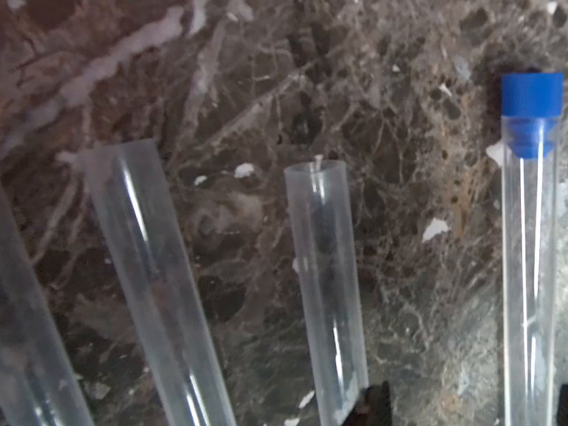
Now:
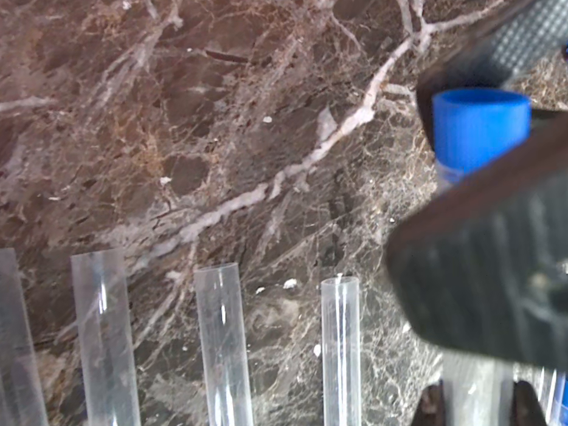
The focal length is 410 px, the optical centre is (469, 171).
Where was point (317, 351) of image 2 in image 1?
[295, 267]
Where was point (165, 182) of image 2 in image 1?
[17, 6]
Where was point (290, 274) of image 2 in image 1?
[242, 156]
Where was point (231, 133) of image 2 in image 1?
out of view
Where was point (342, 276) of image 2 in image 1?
[322, 160]
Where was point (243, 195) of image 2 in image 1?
[147, 29]
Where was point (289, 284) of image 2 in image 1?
[243, 171]
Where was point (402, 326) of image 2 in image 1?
[421, 233]
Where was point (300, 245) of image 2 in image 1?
[252, 111]
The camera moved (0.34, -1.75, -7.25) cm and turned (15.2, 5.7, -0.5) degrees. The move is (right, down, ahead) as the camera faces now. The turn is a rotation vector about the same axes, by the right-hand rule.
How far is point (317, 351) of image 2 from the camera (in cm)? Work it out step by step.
Match in image 1: (295, 267)
Lens distortion: small, but non-square pixels can throw off triangulation
Depth by eye ≈ 17.5 cm
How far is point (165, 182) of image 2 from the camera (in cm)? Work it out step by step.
Match in image 1: (17, 6)
Lens distortion: small, but non-square pixels can throw off triangulation
Depth by eye ≈ 16.9 cm
